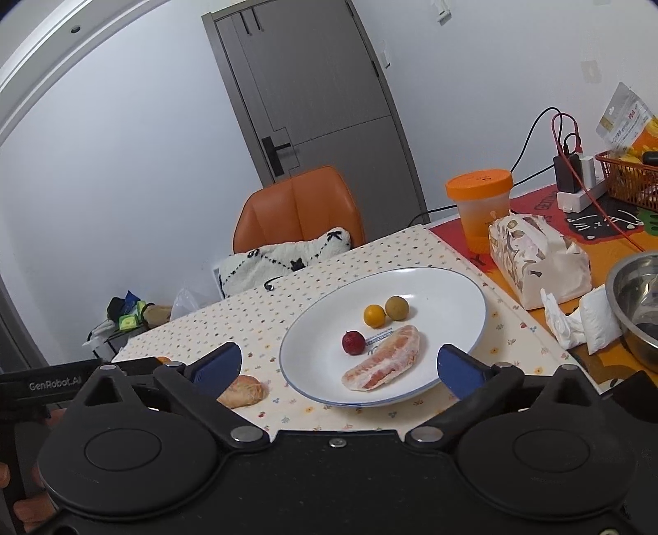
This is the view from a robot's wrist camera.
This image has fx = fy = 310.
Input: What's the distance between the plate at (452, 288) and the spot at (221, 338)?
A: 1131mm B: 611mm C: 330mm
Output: C
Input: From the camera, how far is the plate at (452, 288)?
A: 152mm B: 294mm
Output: B
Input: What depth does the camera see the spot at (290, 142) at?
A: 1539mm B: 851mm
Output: A
